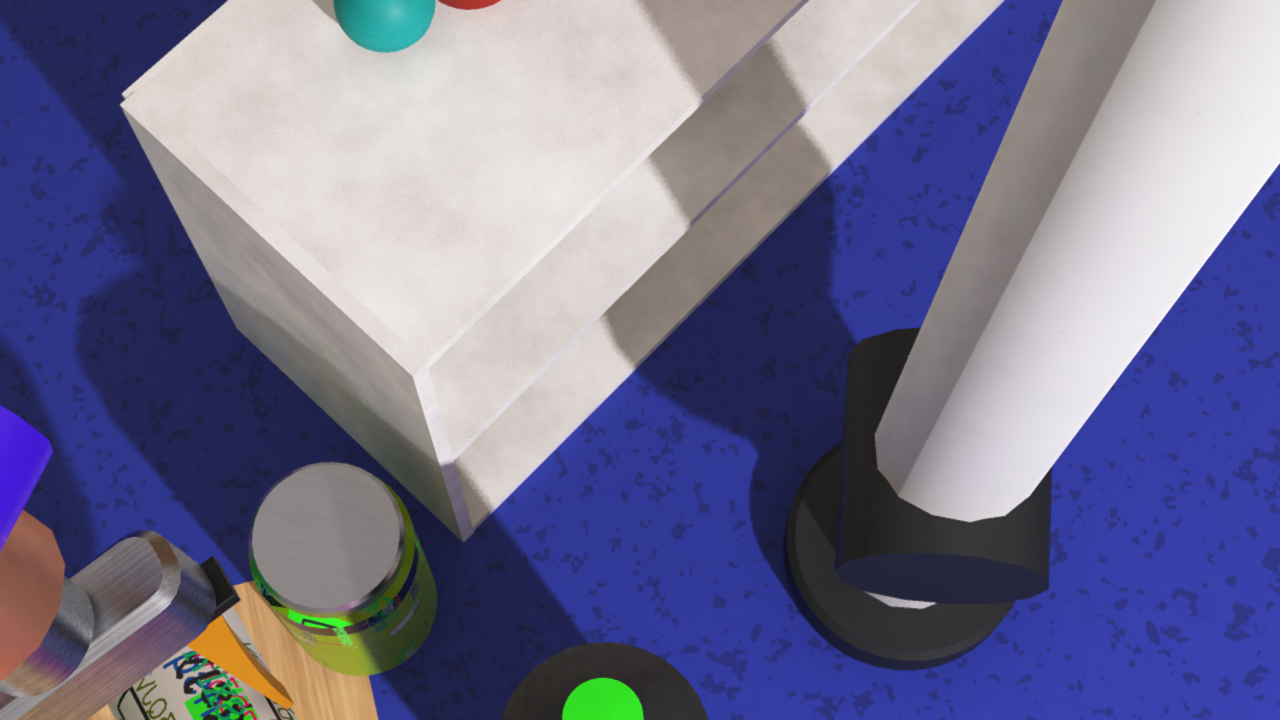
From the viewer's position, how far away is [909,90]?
1.18 m

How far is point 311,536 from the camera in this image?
3.118 ft

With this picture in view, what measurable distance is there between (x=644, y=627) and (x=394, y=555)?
0.19m

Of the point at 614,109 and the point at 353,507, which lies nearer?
the point at 614,109

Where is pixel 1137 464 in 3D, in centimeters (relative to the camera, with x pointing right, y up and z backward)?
(27.0, -5.7, -112.0)

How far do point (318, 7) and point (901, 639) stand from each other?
0.43 meters

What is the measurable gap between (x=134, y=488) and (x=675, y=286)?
1.028 feet

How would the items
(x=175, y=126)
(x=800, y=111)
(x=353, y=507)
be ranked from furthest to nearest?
(x=800, y=111), (x=353, y=507), (x=175, y=126)

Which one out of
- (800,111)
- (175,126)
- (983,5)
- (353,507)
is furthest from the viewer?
(983,5)

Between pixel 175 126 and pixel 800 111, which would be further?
pixel 800 111

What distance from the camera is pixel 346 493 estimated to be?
957 mm

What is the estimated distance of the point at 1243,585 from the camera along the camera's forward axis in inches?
43.24

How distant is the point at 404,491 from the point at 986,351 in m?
0.48

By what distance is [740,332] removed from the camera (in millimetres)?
1143

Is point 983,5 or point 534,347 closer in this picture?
point 534,347

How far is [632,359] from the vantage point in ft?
3.70

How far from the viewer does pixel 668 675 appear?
836mm

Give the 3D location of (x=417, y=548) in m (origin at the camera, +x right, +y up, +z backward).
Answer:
(-0.106, -0.090, -0.984)

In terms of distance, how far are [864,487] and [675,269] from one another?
26.7cm

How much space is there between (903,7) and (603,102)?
0.23 m

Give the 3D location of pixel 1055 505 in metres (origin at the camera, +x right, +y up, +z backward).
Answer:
(0.224, -0.078, -1.112)

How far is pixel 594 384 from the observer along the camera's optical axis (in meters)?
1.12

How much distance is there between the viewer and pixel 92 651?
0.74 meters
